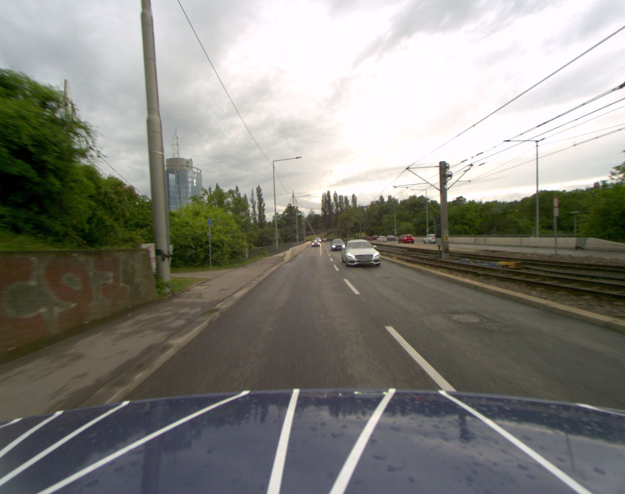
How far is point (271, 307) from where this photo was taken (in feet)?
23.9

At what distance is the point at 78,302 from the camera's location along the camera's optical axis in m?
4.70

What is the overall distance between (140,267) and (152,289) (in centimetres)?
66

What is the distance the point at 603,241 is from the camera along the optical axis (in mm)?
21760

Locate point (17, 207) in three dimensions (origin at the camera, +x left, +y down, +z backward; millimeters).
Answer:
(6033, -813, -5426)

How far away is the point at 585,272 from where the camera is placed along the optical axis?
37.2ft

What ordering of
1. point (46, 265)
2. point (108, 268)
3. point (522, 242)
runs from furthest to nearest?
point (522, 242) > point (108, 268) > point (46, 265)

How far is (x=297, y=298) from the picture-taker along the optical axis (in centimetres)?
833

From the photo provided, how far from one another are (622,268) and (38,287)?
17.6 meters

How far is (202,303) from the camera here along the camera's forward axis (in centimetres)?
745

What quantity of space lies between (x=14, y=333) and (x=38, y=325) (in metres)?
0.37

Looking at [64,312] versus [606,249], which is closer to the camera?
[64,312]

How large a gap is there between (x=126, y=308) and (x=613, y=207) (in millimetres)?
32209

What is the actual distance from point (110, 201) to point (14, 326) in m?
6.69

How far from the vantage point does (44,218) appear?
655 centimetres

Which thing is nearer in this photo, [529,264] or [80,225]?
[80,225]

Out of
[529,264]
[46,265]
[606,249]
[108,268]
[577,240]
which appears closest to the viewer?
[46,265]

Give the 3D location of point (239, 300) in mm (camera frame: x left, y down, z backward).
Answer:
(2096, 1514, -7911)

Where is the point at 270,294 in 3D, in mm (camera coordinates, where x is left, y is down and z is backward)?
(1396, 1525, -9096)

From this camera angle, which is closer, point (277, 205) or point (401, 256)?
point (401, 256)

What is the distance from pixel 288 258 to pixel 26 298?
19786mm

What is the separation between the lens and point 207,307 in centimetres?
705

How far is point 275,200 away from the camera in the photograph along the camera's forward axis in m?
32.0
